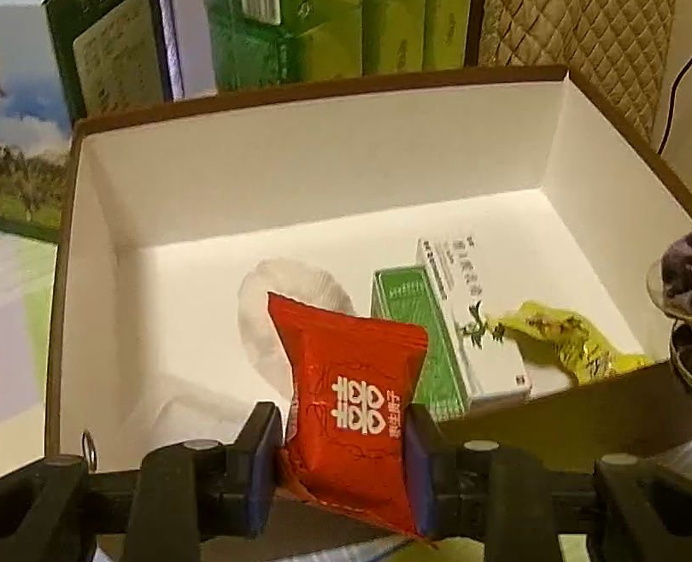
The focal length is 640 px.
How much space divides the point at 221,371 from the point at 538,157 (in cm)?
28.9

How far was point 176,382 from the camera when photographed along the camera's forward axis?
37.7 cm

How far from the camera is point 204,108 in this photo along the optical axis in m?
0.380

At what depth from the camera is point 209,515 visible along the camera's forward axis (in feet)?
0.339

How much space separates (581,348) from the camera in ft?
1.182

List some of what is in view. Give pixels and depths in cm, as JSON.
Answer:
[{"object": "red packet", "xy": [353, 406], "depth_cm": 14.3}, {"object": "yellow wrapper", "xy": [566, 342], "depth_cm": 36.3}, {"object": "white box", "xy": [327, 166], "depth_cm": 43.7}]

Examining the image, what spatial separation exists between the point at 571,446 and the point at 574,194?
0.234 meters

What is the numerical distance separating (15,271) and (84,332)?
0.181m

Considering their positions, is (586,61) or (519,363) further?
(586,61)

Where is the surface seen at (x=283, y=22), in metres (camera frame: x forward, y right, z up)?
(0.399, -0.042, 0.172)

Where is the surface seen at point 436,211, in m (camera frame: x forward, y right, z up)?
(0.484, 0.070, 0.053)

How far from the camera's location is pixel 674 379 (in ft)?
0.858

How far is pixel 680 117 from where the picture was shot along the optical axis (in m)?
0.885

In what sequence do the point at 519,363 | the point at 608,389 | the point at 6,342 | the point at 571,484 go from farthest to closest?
the point at 6,342 > the point at 519,363 > the point at 608,389 > the point at 571,484

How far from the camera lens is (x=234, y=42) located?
0.435 m

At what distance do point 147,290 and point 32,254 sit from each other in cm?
10.9

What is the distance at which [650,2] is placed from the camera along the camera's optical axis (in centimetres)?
76.1

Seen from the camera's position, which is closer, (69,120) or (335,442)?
(335,442)
